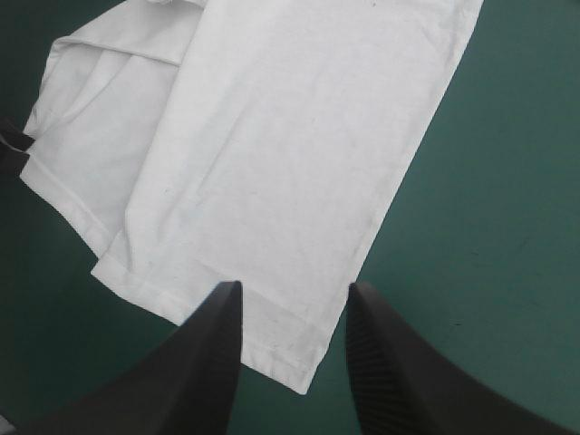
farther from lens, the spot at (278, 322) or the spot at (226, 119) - The spot at (226, 119)
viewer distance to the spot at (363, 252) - 0.357 metres
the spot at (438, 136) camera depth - 0.373 metres
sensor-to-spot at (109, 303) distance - 0.396 metres
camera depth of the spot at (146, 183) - 0.410 metres
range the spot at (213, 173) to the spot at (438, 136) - 0.195 metres
